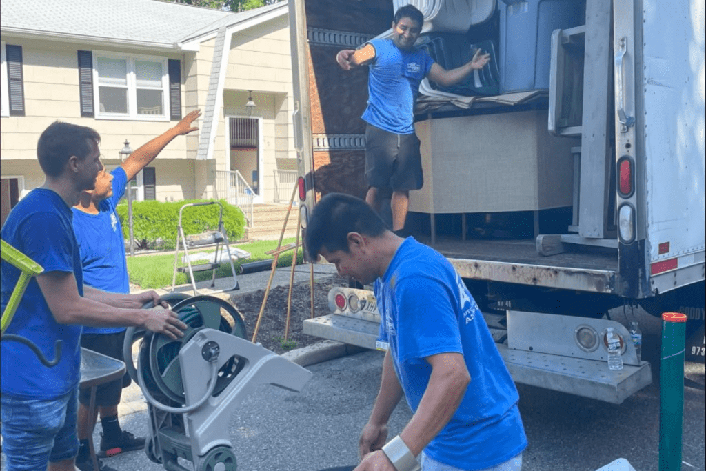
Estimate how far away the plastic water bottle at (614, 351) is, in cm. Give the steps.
Opposite edges: (611, 327), (616, 370)
Real size ≈ 23.2 cm
Size in the image = √((616 - 611)² + (370 - 327)²) = 43 px
Focal length ≈ 740 px
Distance = focal length · real size / size in the image = 740 · 23.2 / 43 = 399.3 cm
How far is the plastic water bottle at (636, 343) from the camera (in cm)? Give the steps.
Opposite edges: (630, 322), (641, 356)
Real size ≈ 19.2 cm
Size in the image = √((641 - 630)² + (356 - 322)²) = 36 px
Distance = focal length · real size / size in the image = 740 · 19.2 / 36 = 394.7 cm
